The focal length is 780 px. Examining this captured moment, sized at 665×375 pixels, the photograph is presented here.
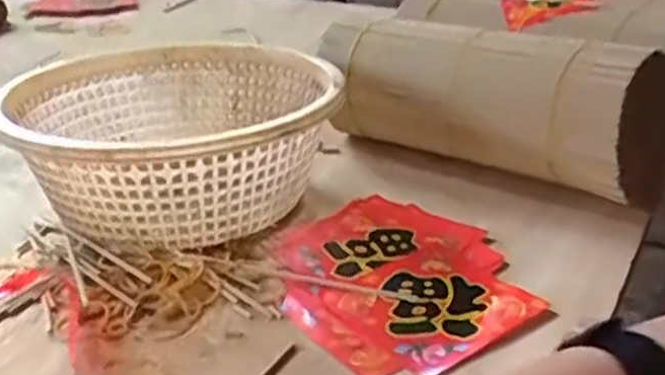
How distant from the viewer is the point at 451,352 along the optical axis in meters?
0.485

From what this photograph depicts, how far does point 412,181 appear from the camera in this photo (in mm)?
741

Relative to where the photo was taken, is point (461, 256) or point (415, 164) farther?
point (415, 164)

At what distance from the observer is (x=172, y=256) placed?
0.584m

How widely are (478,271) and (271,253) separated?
6.23 inches

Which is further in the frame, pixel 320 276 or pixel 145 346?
pixel 320 276

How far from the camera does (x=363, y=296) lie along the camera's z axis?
0.540m

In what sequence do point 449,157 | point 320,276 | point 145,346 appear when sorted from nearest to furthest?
point 145,346
point 320,276
point 449,157

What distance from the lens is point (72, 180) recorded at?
0.564 meters

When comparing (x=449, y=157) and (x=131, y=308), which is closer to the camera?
(x=131, y=308)

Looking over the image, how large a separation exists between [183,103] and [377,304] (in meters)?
0.341

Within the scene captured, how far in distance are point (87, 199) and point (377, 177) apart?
11.29 inches

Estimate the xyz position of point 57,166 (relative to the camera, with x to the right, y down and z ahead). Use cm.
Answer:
(-19.7, -1.5, 56.4)

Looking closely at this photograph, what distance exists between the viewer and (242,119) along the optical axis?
767mm

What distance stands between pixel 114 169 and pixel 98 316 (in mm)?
102

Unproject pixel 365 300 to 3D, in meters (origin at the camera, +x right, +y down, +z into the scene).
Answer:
(0.023, 0.078, 0.536)

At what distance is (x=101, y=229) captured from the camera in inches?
23.19

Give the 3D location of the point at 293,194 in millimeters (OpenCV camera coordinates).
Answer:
(-32, 5, 648)

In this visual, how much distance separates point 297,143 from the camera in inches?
23.54

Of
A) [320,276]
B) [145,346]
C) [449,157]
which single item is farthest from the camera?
[449,157]

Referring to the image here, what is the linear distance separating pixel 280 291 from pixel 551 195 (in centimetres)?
26.2

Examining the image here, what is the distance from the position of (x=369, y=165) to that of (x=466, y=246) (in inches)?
7.61

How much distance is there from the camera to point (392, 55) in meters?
0.735
